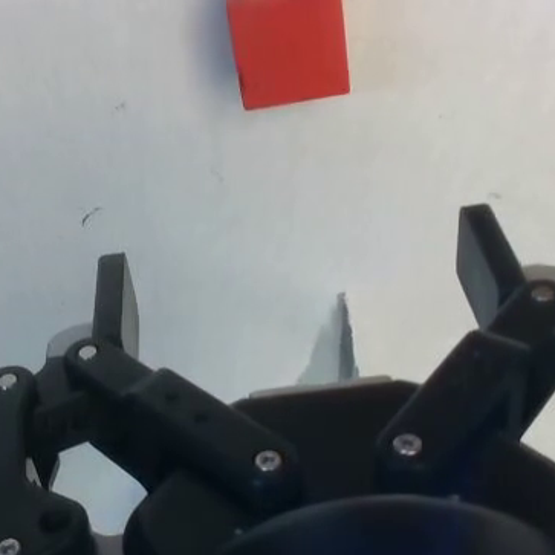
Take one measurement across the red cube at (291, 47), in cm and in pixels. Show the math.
Real size ≈ 4.9 cm
Endpoints: (232, 54), (346, 42)
Apparent size = sqrt((346 - 232)^2 + (54 - 42)^2) = 115 px
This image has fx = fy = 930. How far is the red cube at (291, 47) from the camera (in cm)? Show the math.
Distance = focal length * real size / apparent size = 930 * 4.9 / 115 = 39.6 cm
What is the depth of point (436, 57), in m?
0.46
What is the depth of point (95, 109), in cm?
48.8
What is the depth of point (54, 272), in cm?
56.1
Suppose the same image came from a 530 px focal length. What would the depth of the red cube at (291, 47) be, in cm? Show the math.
Distance = focal length * real size / apparent size = 530 * 4.9 / 115 = 22.6 cm
